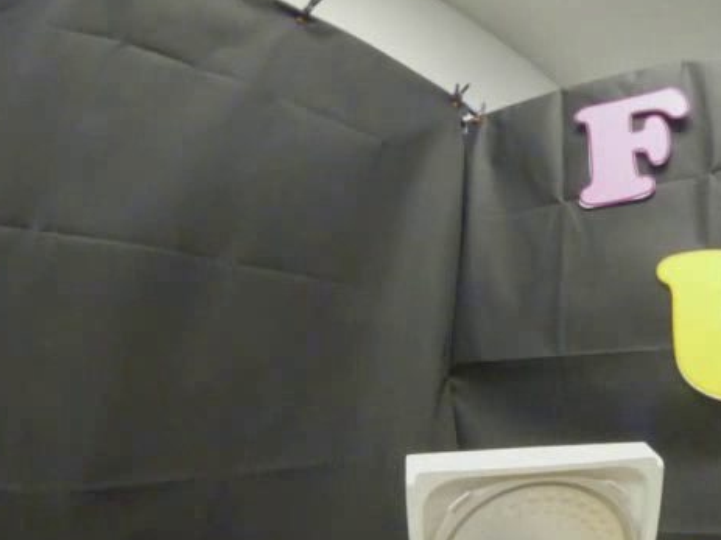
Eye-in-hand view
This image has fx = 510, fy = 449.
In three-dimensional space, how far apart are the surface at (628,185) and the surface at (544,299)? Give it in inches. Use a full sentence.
Going straight from the surface at (628,185) to the surface at (544,299) covers 14.5 in.
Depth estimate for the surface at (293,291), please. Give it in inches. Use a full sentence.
Along the camera's viewing axis, the surface at (293,291) is 39.8 in out.
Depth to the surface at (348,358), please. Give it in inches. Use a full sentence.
Relative to the camera, the surface at (348,358) sits at a depth of 40.9 in.
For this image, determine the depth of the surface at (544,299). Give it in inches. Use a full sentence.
The depth of the surface at (544,299) is 41.9 in.
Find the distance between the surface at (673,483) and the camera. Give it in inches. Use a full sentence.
The range from the camera to the surface at (673,483) is 27.4 in.
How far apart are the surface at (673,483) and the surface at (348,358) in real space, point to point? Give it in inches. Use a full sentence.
Measured in 3D, the distance from the surface at (673,483) to the surface at (348,358) is 28.2 in.
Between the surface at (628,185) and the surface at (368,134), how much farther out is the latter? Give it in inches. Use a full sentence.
The difference in camera distance, the surface at (368,134) minus the surface at (628,185), is 9.6 in.
